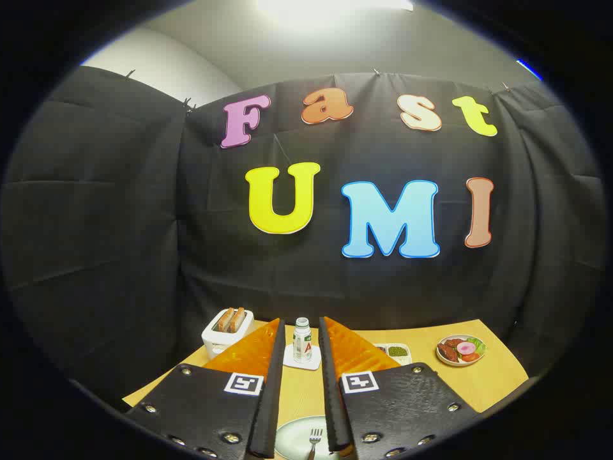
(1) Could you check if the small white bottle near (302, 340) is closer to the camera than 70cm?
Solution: Yes
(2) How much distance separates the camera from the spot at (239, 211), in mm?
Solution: 708mm
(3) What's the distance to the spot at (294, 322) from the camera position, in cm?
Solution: 72.0cm
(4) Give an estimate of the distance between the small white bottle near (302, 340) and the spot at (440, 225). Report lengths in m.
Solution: 0.579m
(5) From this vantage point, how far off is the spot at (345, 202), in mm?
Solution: 627mm
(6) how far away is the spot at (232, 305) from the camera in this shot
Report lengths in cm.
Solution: 76.1cm
